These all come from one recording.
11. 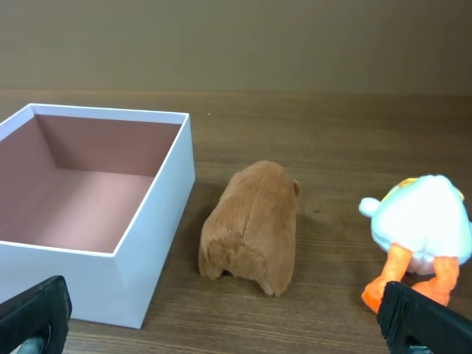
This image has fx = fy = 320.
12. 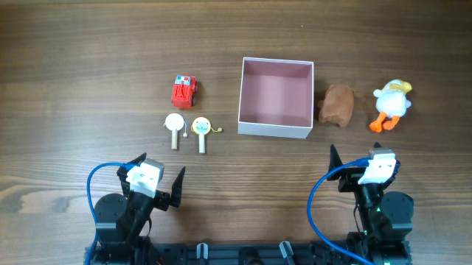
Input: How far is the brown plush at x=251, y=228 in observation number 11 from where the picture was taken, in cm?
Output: Approximately 24.2 centimeters
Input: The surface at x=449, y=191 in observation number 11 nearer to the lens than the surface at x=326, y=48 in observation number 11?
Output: Yes
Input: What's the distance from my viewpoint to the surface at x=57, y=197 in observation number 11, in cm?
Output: Approximately 37.1 centimeters
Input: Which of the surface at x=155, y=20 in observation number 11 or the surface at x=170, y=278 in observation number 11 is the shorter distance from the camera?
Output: The surface at x=170, y=278 in observation number 11
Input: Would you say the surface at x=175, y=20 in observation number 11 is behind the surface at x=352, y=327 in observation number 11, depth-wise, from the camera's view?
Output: Yes
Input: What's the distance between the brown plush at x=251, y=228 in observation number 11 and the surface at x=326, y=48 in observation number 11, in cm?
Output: Approximately 44.8 centimeters
